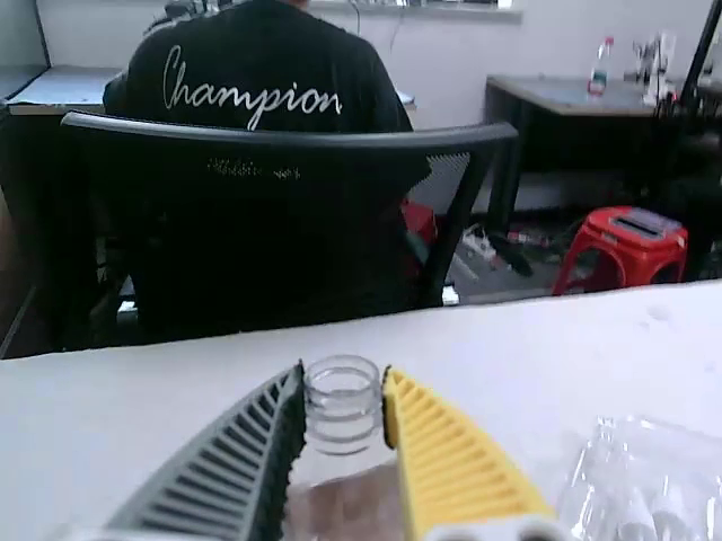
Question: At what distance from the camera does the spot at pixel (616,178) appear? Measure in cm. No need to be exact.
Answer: 239

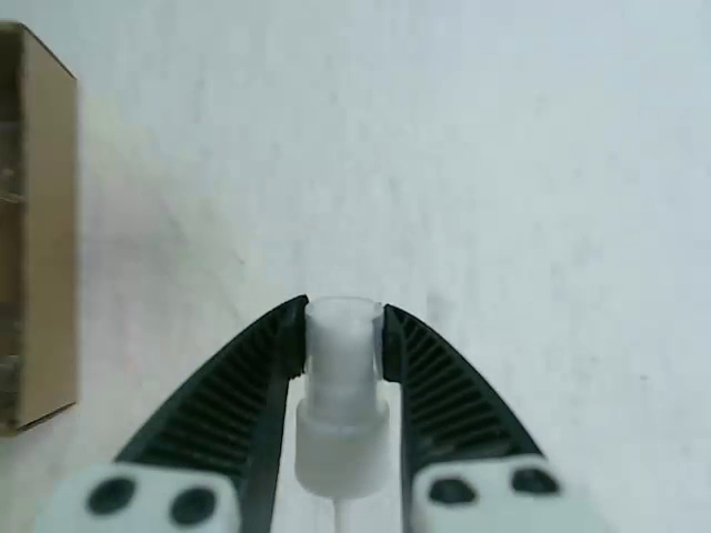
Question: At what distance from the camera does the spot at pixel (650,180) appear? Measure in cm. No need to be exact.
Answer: 28

